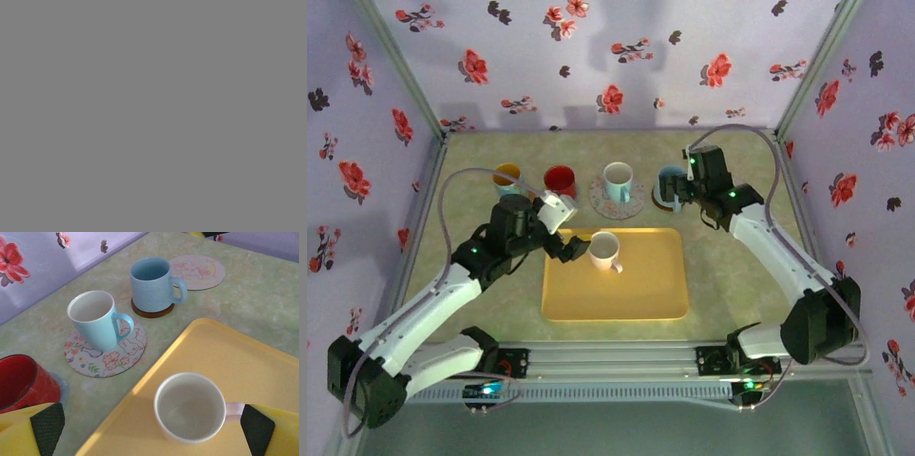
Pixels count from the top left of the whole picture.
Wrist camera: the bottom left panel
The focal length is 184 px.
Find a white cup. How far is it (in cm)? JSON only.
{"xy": [189, 406], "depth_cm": 29.4}
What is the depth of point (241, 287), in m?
0.480
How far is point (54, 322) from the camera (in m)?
0.455
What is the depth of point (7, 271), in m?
0.446
